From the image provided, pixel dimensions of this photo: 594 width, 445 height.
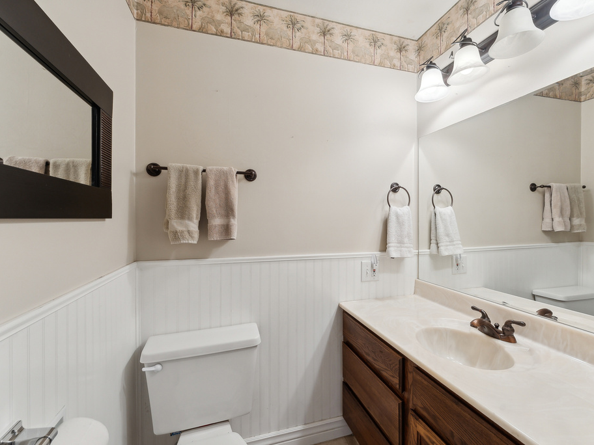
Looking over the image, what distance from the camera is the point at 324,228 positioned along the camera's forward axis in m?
1.58

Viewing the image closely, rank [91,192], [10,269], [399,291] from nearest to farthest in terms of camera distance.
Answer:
[10,269] < [91,192] < [399,291]

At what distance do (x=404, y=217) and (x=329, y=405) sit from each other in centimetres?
118

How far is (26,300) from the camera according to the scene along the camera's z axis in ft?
2.01

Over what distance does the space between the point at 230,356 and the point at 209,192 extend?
0.76 meters

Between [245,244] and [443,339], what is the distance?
105 centimetres

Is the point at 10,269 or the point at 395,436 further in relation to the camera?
the point at 395,436

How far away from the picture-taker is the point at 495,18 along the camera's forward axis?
120cm

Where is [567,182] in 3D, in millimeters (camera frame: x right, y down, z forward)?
(1029, -152, 996)

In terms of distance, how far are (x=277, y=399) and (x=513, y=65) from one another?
2007 millimetres

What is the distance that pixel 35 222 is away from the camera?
2.07ft

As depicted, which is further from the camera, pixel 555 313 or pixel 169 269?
pixel 169 269

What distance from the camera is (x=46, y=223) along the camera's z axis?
2.20ft

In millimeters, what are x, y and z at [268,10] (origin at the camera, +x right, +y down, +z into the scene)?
(-147, -1134, 1485)

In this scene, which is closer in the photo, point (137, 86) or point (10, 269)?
point (10, 269)

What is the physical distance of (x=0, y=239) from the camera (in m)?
0.54

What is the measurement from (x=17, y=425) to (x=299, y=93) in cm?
158

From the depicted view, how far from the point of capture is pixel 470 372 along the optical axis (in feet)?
2.78

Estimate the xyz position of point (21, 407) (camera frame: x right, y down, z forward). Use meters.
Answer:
(-0.55, 0.37, 0.59)

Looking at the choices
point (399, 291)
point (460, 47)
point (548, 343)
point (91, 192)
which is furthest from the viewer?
point (399, 291)

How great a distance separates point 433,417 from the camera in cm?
88

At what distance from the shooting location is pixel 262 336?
1.49 m

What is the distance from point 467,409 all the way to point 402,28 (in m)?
1.91
